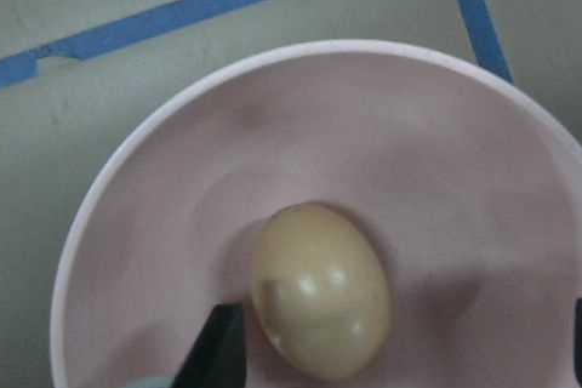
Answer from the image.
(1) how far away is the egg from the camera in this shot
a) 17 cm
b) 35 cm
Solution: a
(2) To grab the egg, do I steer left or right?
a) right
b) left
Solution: b
